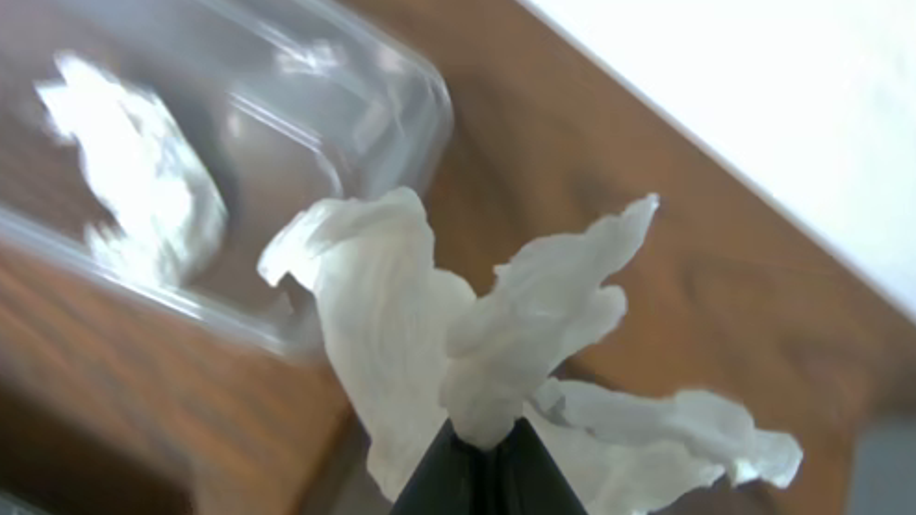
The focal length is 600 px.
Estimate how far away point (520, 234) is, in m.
0.364
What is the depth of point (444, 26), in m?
0.382
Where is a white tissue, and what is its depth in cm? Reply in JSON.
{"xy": [149, 178], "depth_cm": 27.9}
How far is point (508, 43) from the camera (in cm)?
40.1
